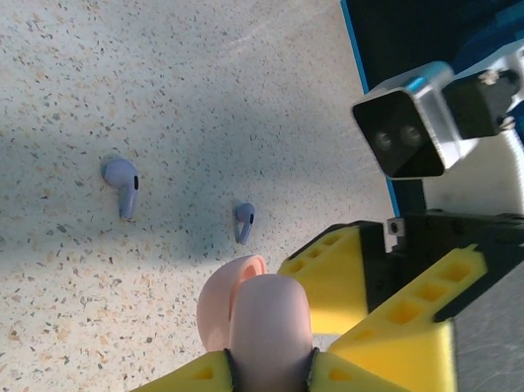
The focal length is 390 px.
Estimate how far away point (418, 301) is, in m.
0.12
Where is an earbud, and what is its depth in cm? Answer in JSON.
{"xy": [120, 172], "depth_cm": 20.5}
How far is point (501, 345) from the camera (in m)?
0.11
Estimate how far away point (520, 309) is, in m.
0.12
